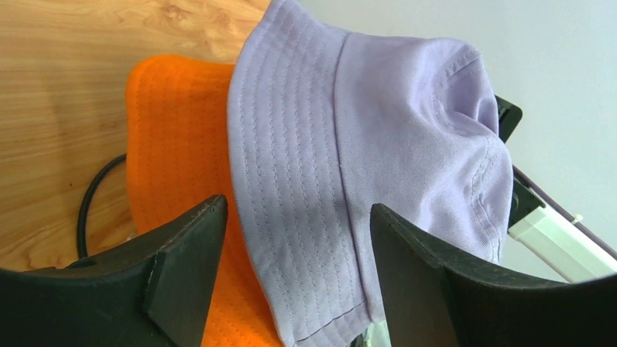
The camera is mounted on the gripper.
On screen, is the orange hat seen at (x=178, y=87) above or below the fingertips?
In the photo, the orange hat seen at (x=178, y=87) is above the fingertips.
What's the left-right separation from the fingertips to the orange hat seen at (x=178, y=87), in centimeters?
About 6.5 centimeters left, I think.
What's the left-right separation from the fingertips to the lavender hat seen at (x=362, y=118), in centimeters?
About 3.1 centimeters right, I think.
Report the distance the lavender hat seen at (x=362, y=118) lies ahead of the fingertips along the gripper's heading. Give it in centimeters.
I'd say 4.1 centimeters.
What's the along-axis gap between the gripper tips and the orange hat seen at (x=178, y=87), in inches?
Roughly 2.5 inches.
